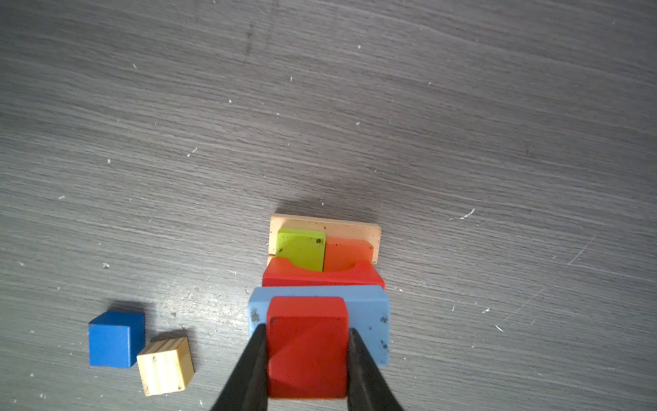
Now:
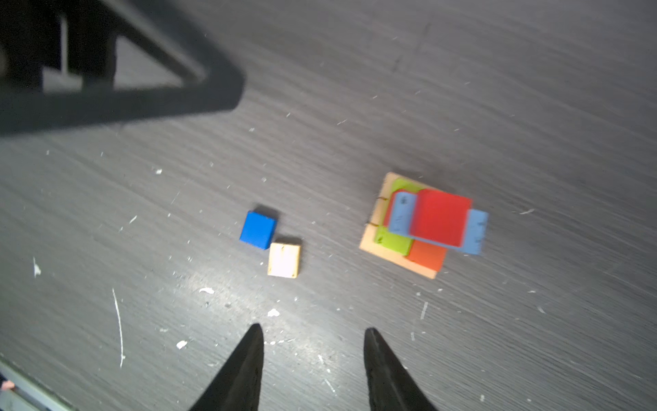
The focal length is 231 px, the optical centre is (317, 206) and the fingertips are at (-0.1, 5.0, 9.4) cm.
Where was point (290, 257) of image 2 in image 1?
[168, 367]
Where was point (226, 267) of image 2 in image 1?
[97, 391]
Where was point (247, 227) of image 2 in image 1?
[95, 345]
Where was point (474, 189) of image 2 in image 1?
[396, 202]
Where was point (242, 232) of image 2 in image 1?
[90, 352]
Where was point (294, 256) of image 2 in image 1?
[173, 364]
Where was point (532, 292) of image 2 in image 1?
[487, 311]
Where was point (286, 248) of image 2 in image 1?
[159, 358]
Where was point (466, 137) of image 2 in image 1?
[373, 131]
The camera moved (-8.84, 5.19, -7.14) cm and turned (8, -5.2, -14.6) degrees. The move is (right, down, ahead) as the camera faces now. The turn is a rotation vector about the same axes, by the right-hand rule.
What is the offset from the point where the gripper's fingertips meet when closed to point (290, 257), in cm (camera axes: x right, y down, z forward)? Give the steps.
Match in image 1: (168, 367)
Lens distortion: small
Without the rotation = (168, 367) rotated by (-8, 5.2, 14.6) degrees = (143, 363)
Parallax in x = 143 − 290 = -147 px
Pixels from centre = 143 − 317 = -174 px
Depth = (focal length × move right − pixels from centre × move ahead) ÷ parallax = (231 × (-8.84) − (-174) × (-7.14)) ÷ (-147) = (-2042.04 − 1242.36) ÷ (-147) = -3284.4 ÷ (-147) = 22.3 cm
Right of the camera ≈ -2.6 cm
Down from the camera ≈ 4.6 cm
Offset = (right, down, depth) − fingertips = (-2.6, 4.6, 22.3) − (-0.1, 5.0, 9.4) = (-2.5, -0.4, 12.9) cm
Would closing now pinch that exact spot? no
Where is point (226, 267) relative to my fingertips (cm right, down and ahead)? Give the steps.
Match in image 1: (97, 391)
Lens distortion: small
Without the rotation = (97, 391) rotated by (-8, 5.2, 14.6) degrees = (71, 366)
Parallax in x = 71 − 226 = -155 px
Pixels from centre = 71 − 317 = -246 px
Depth = (focal length × move right − pixels from centre × move ahead) ÷ parallax = (231 × (-8.84) − (-246) × (-7.14)) ÷ (-155) = (-2042.04 − 1756.44) ÷ (-155) = -3798.48 ÷ (-155) = 24.5 cm
Right of the camera ≈ -9.6 cm
Down from the camera ≈ 6.0 cm
Offset = (right, down, depth) − fingertips = (-9.6, 6.0, 24.5) − (-0.1, 5.0, 9.4) = (-9.5, 1.0, 15.1) cm
Would closing now pinch that exact spot? no
